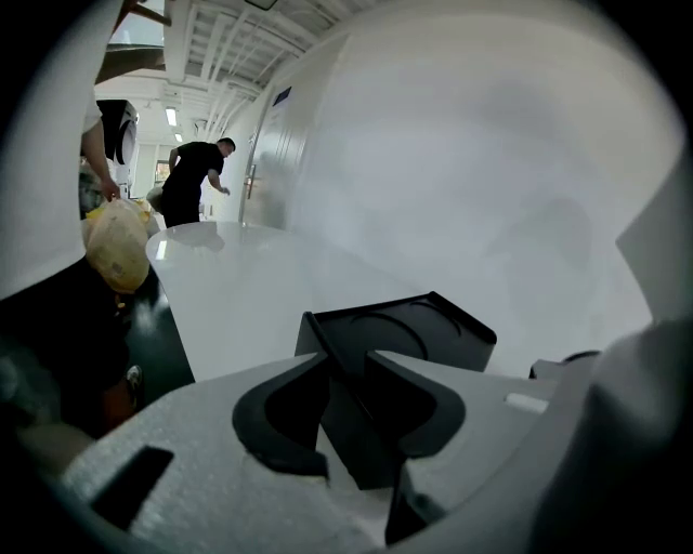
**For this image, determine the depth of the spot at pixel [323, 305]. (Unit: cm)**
Roughly 30.9 centimetres.

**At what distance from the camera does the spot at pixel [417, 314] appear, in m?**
Roughly 0.196 metres.

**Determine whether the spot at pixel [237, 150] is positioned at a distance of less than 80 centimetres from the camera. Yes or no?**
No.

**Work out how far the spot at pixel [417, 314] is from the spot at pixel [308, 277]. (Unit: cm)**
Roughly 27.4 centimetres.

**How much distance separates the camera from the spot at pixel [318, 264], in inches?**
Roughly 19.0 inches.

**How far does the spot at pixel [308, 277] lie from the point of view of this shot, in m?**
Roughly 0.393 metres.

